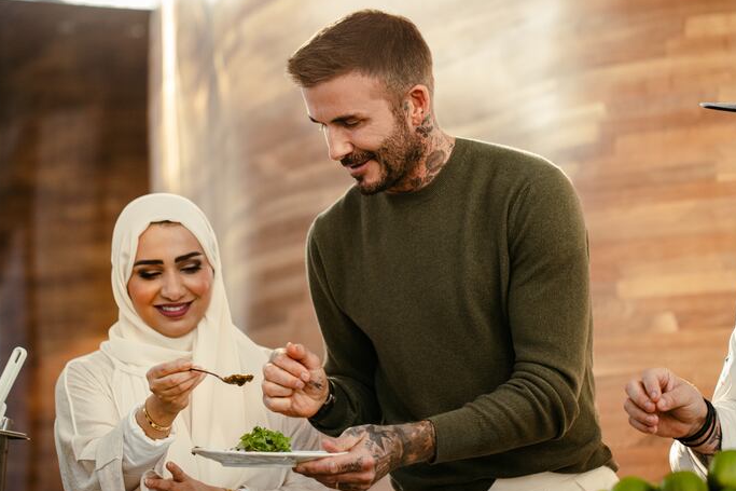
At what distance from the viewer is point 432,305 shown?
2.62 meters

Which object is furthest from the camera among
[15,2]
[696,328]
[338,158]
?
[15,2]

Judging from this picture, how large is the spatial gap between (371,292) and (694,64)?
87.1 inches

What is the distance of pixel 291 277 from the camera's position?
554 centimetres

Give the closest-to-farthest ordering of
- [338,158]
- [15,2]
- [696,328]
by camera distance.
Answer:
[338,158] < [696,328] < [15,2]

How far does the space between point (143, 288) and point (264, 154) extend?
2.52 meters

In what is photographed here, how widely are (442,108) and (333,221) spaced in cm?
207

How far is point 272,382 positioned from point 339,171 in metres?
2.79

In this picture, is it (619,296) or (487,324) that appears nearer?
(487,324)

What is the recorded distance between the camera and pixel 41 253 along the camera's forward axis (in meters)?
8.93

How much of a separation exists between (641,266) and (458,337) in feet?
6.53

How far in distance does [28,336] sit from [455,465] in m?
6.79

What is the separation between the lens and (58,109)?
908 centimetres

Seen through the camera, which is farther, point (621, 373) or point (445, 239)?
point (621, 373)

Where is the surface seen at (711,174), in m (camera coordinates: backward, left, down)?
(-4.33, -1.28, -0.27)

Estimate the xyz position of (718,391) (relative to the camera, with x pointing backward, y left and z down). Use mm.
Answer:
(-2815, -849, 353)

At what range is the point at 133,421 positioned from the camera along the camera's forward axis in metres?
2.87

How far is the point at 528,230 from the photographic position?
2531 millimetres

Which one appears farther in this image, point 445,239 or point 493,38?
point 493,38

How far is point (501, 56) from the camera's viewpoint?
15.4 feet

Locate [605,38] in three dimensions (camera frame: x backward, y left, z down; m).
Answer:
(-4.51, -0.92, -0.80)

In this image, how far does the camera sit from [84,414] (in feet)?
10.3

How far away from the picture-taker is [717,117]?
4.33 metres
